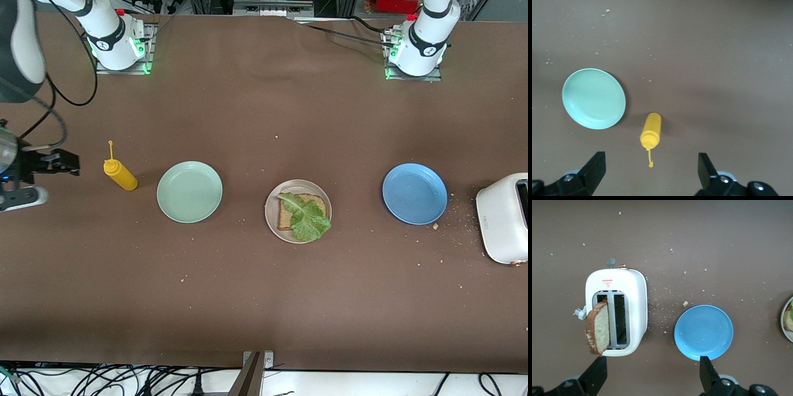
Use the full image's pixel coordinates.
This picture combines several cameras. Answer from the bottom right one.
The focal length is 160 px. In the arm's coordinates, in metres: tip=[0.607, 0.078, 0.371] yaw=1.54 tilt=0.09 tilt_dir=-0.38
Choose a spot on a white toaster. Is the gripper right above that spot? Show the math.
White toaster: at (636, 306)
Spot straight below the gripper: (664, 298)
Gap right in the picture ~ -0.063 m
Gap up in the picture ~ 0.009 m (measured parallel to the ground, though from here the point appears below the landing spot)
Picture right, in the arm's axes = (cos(yaw), sin(yaw)) = (cos(1.54), sin(1.54)) = (0.031, 1.000)
Picture up, in the arm's axes = (-sin(yaw), cos(yaw)) = (-1.000, 0.031)
Move = gap right * picture right + gap up * picture up = -0.063 * (0.031, 1.000) + 0.009 * (-1.000, 0.031) = (-0.011, -0.063) m
Goal = tip + move = (0.607, 0.078) + (-0.011, -0.063) = (0.596, 0.015) m
Length of the move = sqrt((-0.011)**2 + (-0.063)**2) = 0.064 m
Lined up (within 0.02 m)? 0.064 >= 0.02, so no
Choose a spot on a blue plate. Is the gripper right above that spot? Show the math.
Blue plate: at (703, 331)
Spot straight below the gripper: (664, 298)
Gap right in the picture ~ 0.134 m
Gap up in the picture ~ -0.117 m
Picture right, in the arm's axes = (cos(yaw), sin(yaw)) = (cos(1.54), sin(1.54)) = (0.031, 1.000)
Picture up, in the arm's axes = (-sin(yaw), cos(yaw)) = (-1.000, 0.031)
Move = gap right * picture right + gap up * picture up = 0.134 * (0.031, 1.000) + (-0.117) * (-1.000, 0.031) = (0.121, 0.130) m
Goal = tip + move = (0.607, 0.078) + (0.121, 0.130) = (0.728, 0.208) m
Length of the move = sqrt(0.121**2 + 0.130**2) = 0.178 m
Lined up (within 0.02 m)? 0.178 >= 0.02, so no
